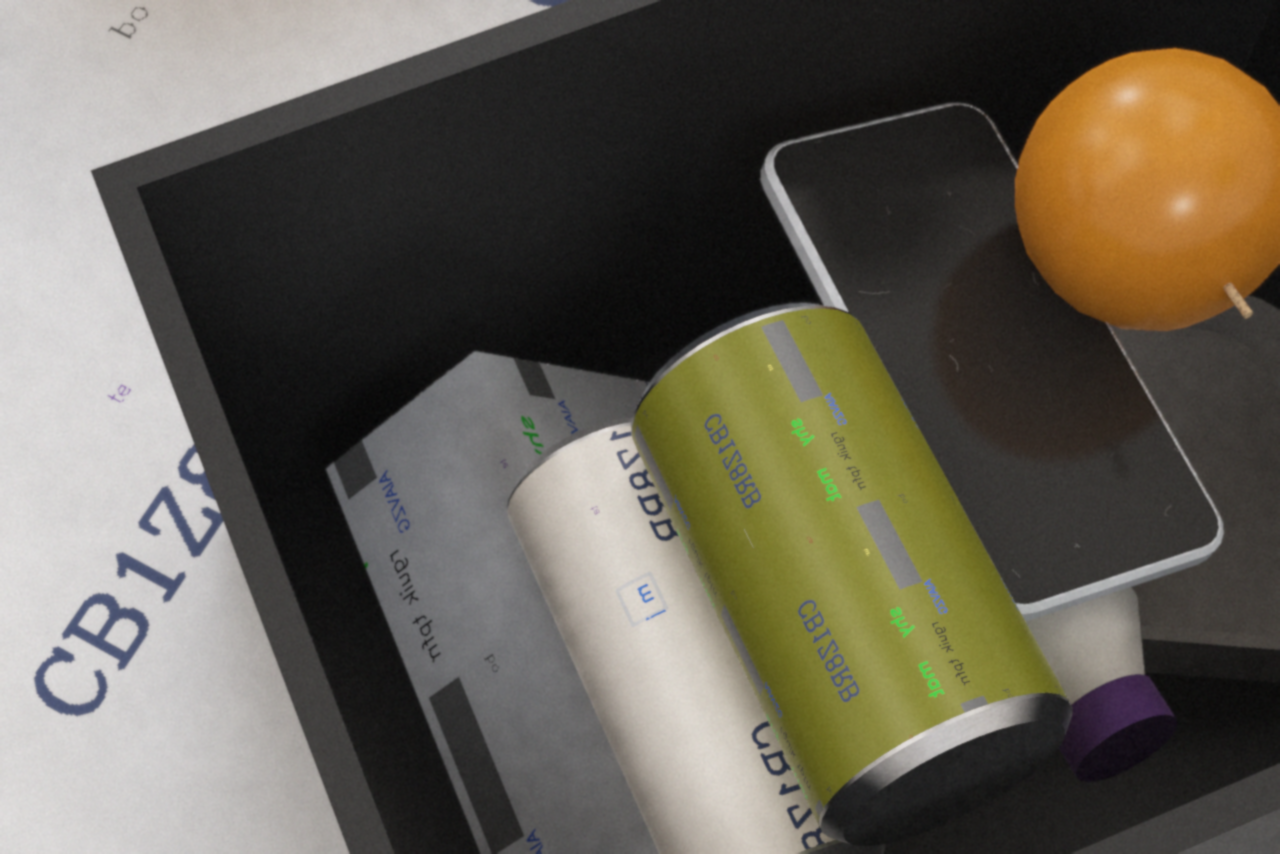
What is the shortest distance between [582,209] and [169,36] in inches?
9.59

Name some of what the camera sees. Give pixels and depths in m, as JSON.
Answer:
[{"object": "can", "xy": [846, 575], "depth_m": 0.543}]

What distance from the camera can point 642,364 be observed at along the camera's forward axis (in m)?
0.81

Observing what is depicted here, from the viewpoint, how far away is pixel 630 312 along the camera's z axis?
0.77 m

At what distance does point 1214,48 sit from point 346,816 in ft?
1.37

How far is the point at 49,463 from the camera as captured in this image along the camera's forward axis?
0.80 meters

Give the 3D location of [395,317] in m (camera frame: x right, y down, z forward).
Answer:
(-0.074, -0.033, 0.706)

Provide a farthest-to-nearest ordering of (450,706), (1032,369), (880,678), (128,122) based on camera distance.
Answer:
(128,122)
(450,706)
(1032,369)
(880,678)

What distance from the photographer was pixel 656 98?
0.65 meters

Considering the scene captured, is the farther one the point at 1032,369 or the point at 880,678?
the point at 1032,369

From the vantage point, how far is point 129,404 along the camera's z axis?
804 millimetres

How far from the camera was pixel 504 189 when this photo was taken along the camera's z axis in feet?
2.18

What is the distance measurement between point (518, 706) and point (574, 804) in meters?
0.03

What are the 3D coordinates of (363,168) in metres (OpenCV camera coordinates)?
(-0.073, -0.069, 0.623)

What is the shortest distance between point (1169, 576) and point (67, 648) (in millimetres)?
354

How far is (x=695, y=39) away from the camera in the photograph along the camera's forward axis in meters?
0.63

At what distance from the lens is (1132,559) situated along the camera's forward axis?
60.9cm

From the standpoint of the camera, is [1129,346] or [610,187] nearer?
[610,187]
